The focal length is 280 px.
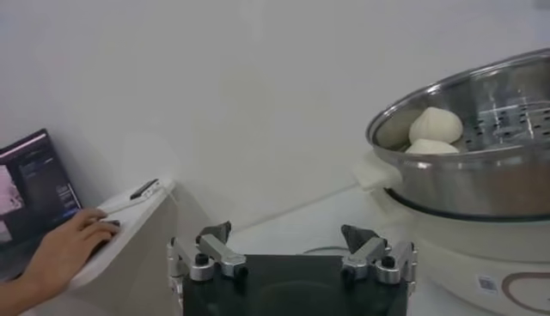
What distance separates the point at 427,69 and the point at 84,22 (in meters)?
0.769

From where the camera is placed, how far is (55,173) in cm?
70.2

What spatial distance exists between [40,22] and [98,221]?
491 mm

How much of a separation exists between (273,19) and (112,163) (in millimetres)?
539

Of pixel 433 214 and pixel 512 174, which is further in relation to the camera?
pixel 433 214

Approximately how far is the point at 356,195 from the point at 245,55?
1.355ft

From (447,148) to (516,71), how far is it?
17.7cm

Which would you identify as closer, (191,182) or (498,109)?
(498,109)

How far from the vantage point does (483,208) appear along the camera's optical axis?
0.259 meters

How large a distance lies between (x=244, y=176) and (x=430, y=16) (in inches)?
21.57

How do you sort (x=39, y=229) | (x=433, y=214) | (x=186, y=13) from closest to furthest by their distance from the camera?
(x=433, y=214)
(x=186, y=13)
(x=39, y=229)

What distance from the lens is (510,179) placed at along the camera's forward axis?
0.773 ft

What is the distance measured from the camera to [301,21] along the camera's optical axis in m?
0.603

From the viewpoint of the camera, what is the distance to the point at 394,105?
0.450 m

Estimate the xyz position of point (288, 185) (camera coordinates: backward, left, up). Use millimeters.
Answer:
(-727, -31, -68)

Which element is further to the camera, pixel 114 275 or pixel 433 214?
pixel 114 275

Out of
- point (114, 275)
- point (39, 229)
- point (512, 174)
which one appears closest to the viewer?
point (512, 174)

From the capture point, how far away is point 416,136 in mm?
443

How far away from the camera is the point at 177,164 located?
0.724 m

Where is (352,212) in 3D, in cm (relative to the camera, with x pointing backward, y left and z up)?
(-62.3, -16.9, -11.8)

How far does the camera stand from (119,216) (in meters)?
0.608

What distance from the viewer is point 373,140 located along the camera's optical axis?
385 millimetres

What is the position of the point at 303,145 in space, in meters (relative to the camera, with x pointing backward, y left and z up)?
(-0.692, -0.067, 0.033)
